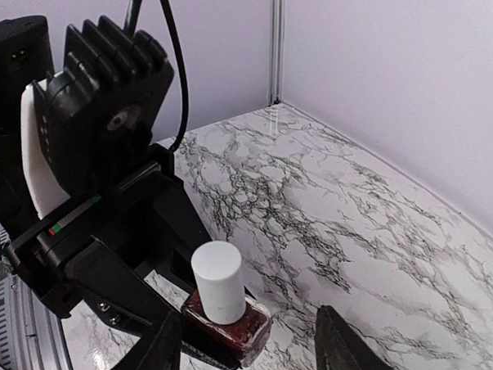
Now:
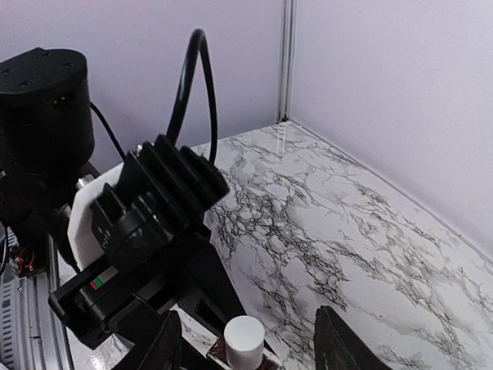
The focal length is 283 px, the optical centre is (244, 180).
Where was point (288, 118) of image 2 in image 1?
[280, 100]
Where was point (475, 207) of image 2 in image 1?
[474, 184]
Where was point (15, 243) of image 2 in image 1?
[8, 240]
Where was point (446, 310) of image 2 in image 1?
[451, 289]
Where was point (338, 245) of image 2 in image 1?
[337, 225]
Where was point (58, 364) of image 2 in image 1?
[56, 363]
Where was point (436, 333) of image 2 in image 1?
[442, 312]
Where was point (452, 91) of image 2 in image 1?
[447, 67]
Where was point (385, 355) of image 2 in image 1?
[391, 337]
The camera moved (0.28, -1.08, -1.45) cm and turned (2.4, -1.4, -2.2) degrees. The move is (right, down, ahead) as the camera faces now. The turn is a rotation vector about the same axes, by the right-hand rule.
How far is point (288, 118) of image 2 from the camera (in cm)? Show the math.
Same point in image 1: (280, 100)
Lens distortion: small
Corrected for the turn = (280, 100) rotated by (-2.4, 1.4, 2.2) degrees = (289, 114)
Shift in y = 114 − 118 = -4 px, too small to triangulate
Estimated depth ≈ 92.7 cm
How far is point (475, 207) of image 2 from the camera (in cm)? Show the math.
Same point in image 1: (474, 184)
Lens distortion: too large to triangulate
Estimated depth ≈ 44.8 cm
